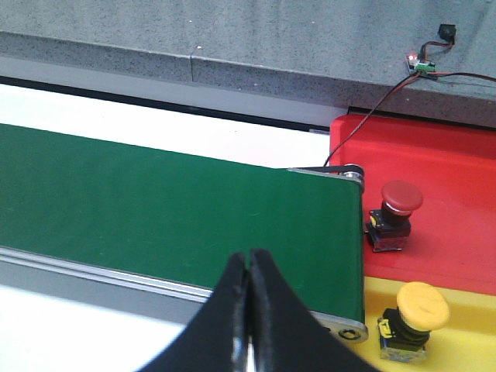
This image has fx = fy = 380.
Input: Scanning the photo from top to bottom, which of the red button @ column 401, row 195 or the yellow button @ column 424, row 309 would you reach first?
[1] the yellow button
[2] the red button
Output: [2] the red button
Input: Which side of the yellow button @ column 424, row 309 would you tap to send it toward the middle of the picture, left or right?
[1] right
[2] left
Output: [1] right
